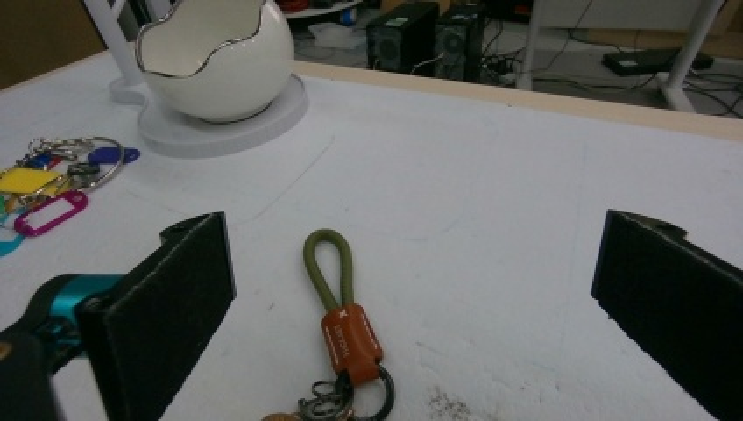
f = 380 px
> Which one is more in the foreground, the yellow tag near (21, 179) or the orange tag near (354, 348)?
The orange tag
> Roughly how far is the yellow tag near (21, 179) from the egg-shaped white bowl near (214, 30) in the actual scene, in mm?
209 mm
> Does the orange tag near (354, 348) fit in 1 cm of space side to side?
No
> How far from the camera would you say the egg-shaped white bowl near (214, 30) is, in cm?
37.3 cm
